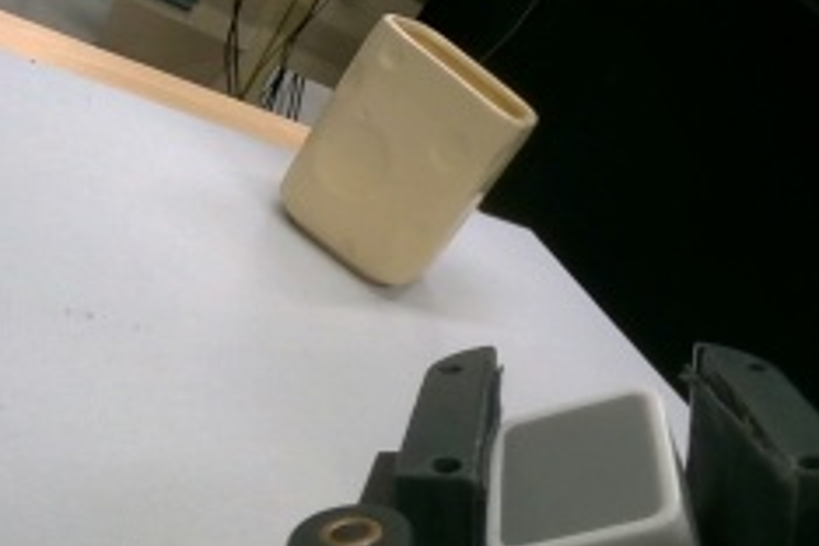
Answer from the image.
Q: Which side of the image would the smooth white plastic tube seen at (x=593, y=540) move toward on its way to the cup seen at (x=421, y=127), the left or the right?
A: left
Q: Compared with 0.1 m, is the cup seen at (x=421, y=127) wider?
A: no
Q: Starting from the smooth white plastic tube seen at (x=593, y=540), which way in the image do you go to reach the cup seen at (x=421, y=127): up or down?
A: up
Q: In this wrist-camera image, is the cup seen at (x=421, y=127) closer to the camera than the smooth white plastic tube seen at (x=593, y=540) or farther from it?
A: farther
